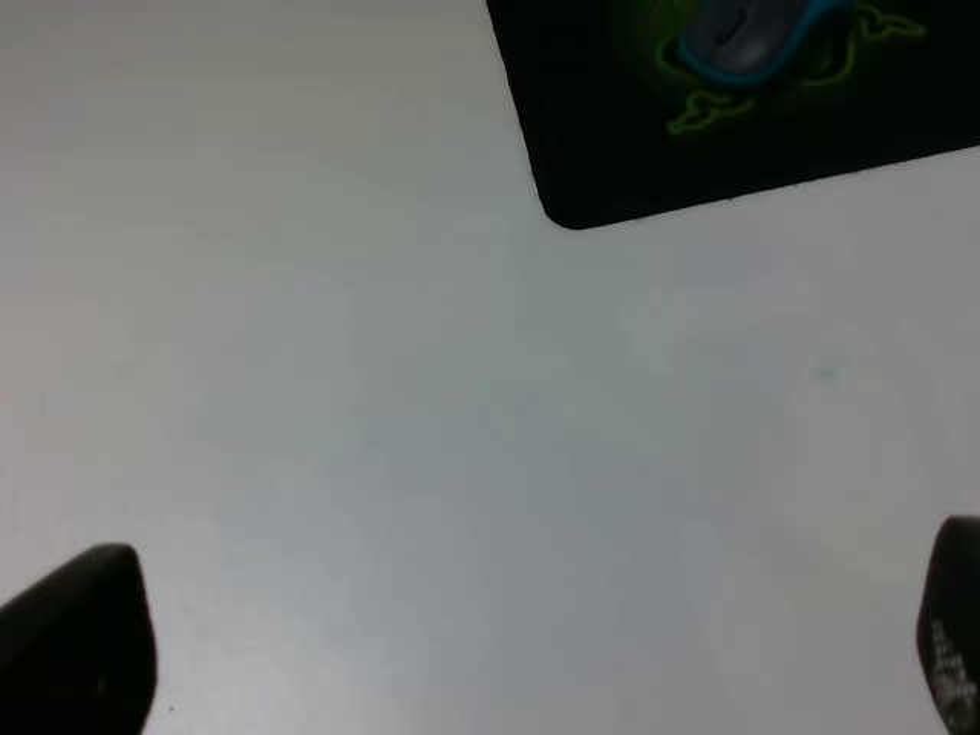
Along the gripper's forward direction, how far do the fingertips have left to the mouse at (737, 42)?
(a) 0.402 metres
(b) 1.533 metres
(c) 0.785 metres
a
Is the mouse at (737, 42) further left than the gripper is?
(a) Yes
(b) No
b
